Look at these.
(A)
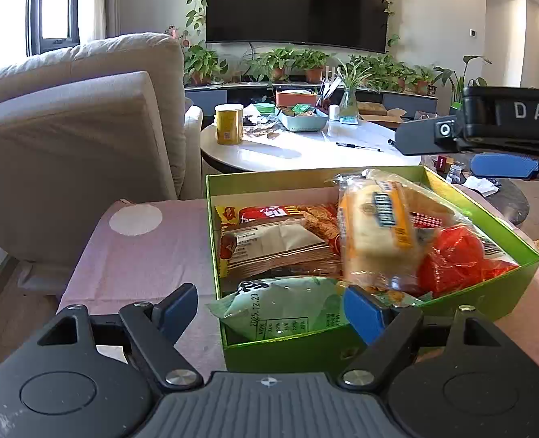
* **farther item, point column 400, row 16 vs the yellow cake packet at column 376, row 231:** Point column 400, row 16.
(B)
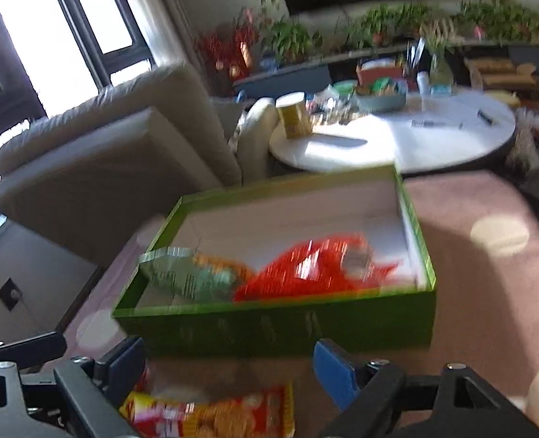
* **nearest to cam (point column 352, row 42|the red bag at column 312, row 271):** The red bag at column 312, row 271.
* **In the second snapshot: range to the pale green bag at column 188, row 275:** 31.7 cm.
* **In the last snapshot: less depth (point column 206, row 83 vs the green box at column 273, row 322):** The green box at column 273, row 322.
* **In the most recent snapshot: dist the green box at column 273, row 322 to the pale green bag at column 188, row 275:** 10.3 cm.
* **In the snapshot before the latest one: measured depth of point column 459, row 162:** 107.2 cm.
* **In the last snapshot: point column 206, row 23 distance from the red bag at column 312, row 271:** 257.7 cm.
